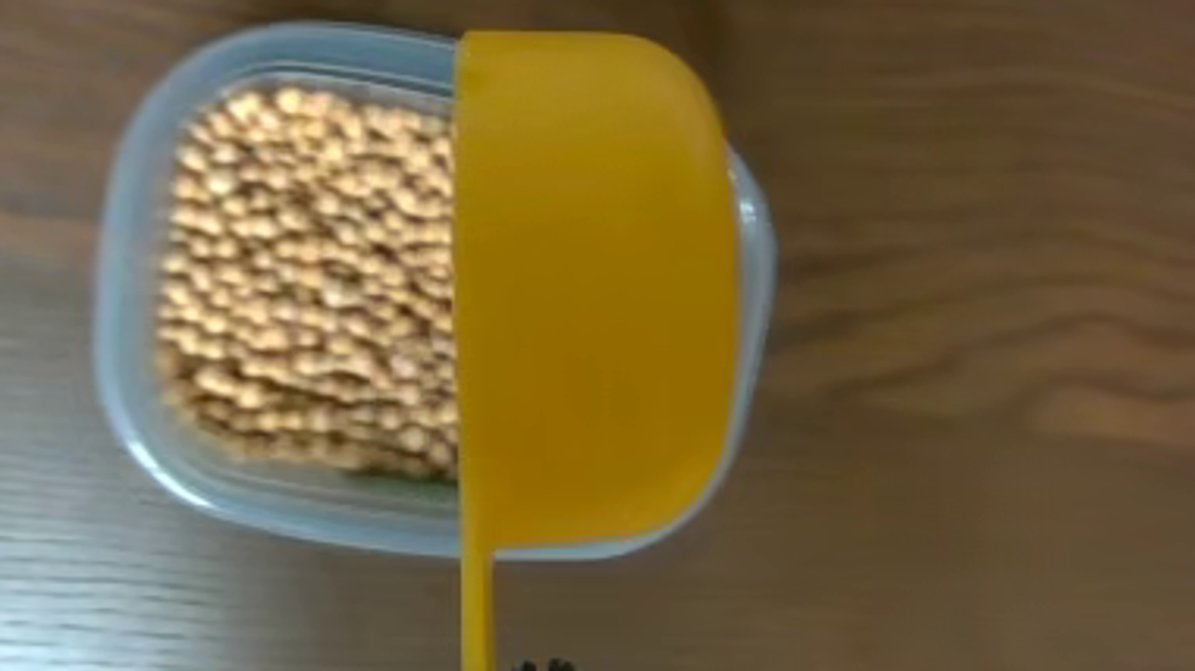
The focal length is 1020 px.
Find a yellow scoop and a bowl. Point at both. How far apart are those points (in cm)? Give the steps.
Yellow scoop: pixel (591, 148), depth: about 10.1 cm
Bowl: pixel (384, 67), depth: about 23.4 cm
Gap in the image plane: about 6.1 cm
Depth gap = 23.4 - 10.1 = 13.3 cm
Straight-line distance = sqrt(gap in the image plane^2 + depth gap^2) = sqrt(6.1^2 + 13.3^2) = 14.6 cm
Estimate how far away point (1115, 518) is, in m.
0.388
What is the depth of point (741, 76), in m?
0.321
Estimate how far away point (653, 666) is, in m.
0.359
